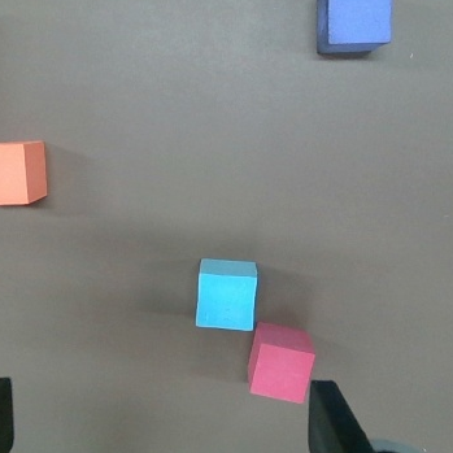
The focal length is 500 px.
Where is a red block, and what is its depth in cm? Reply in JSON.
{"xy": [282, 361], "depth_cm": 52.9}
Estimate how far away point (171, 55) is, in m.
0.544
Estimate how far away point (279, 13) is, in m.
0.531
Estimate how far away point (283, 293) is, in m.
0.581
